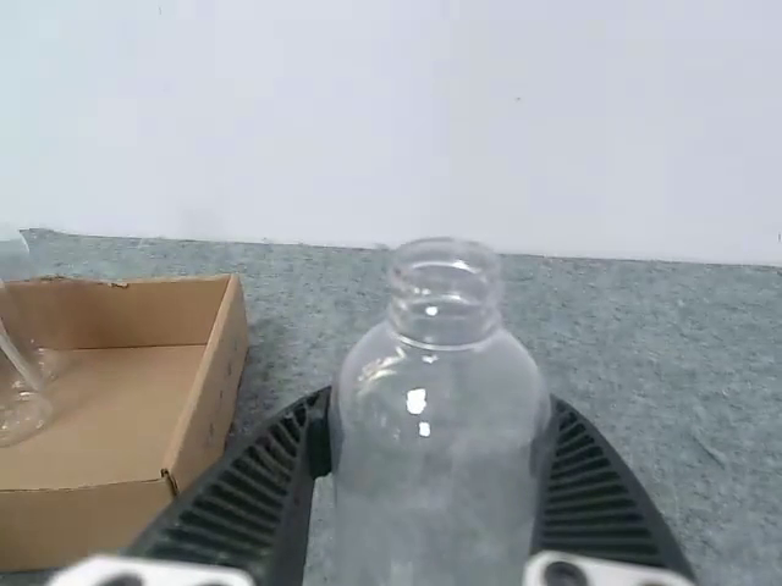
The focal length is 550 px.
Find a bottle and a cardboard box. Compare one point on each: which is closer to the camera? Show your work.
Bottle: at (460, 444), depth ≈ 10.7 cm
Cardboard box: at (142, 396), depth ≈ 32.0 cm
Compare the depths: 10.7 < 32.0
Closer: bottle
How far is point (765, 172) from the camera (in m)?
0.416
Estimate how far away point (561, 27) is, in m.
0.375
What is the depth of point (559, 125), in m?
0.411
